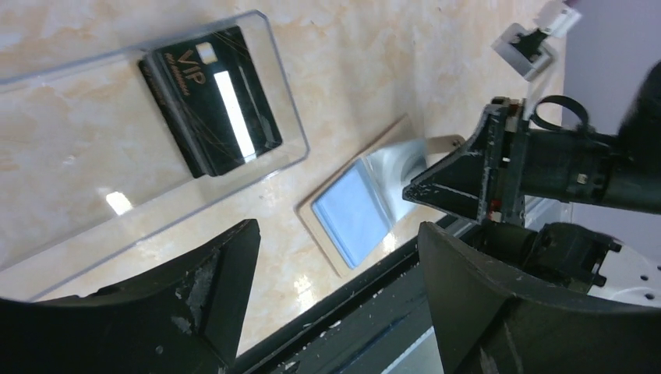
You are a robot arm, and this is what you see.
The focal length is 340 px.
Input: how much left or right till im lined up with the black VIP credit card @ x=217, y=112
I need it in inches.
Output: 3.0in to the left
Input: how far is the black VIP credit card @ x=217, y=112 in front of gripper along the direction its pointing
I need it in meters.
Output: ~0.096m
